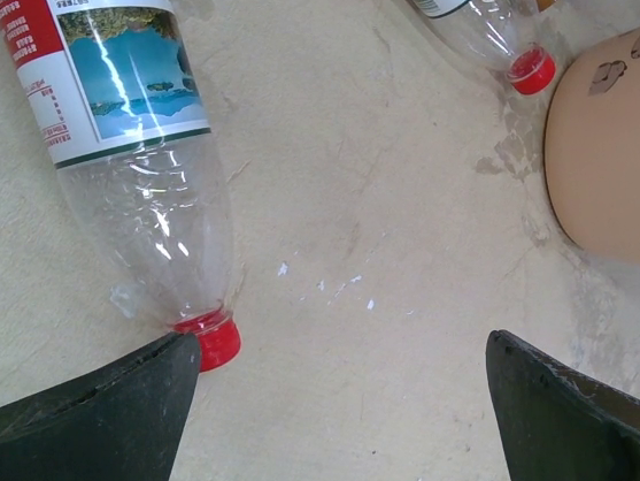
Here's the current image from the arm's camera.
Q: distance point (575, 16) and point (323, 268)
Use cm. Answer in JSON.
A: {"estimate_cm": 35.0}
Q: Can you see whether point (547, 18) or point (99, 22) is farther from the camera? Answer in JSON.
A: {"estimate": "point (547, 18)"}
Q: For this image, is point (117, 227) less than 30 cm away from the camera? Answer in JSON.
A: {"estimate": true}
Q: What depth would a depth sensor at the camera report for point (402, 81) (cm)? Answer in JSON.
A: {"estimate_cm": 33.6}
